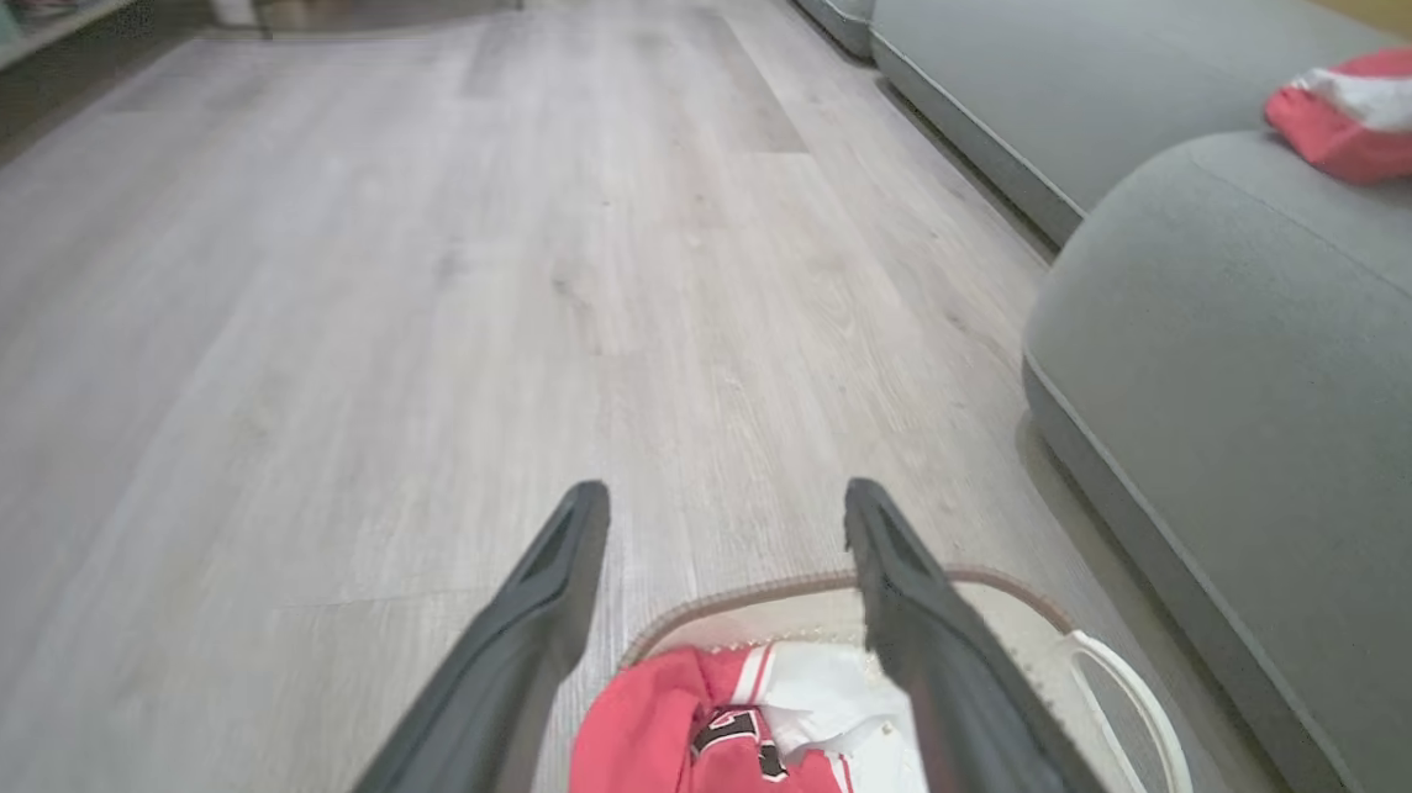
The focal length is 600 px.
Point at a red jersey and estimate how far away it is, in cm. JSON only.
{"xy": [684, 788], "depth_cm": 30.1}
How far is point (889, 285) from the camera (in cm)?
90.8
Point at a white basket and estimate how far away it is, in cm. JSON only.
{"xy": [1131, 717], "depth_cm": 33.3}
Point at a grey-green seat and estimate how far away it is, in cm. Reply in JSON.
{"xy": [1290, 369], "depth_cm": 37.4}
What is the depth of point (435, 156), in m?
1.114
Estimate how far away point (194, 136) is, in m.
1.125
